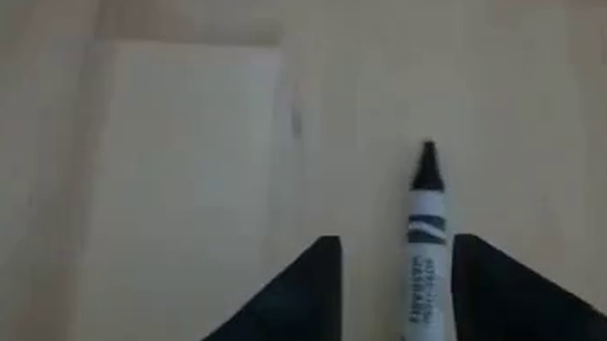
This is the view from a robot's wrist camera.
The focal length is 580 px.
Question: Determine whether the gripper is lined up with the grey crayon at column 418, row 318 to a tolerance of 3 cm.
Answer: yes

